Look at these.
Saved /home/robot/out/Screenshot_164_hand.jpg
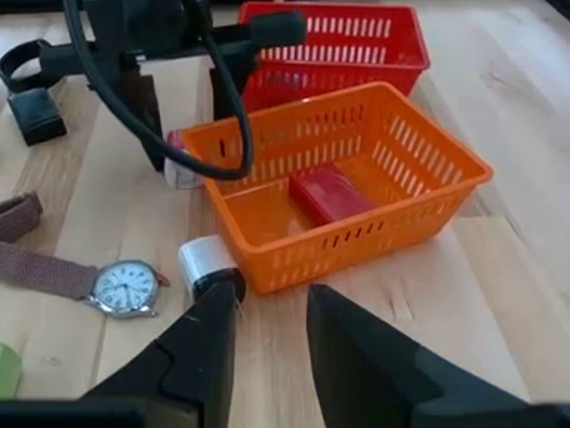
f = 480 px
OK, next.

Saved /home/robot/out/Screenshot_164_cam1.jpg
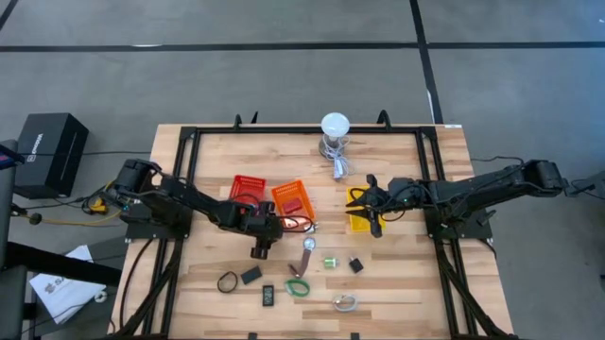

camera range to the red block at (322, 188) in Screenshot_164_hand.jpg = 33.0 centimeters
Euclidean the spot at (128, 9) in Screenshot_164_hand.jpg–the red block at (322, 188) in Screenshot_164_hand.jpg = 16.3 centimeters
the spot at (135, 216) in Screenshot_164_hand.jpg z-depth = 32.7 centimeters
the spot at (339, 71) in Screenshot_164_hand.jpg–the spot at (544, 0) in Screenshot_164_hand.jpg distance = 37.4 centimeters
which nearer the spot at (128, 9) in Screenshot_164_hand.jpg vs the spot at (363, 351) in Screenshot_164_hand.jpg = the spot at (363, 351) in Screenshot_164_hand.jpg
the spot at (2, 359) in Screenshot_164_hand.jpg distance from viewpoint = 22.1 centimeters
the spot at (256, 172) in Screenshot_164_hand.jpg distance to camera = 34.2 centimeters
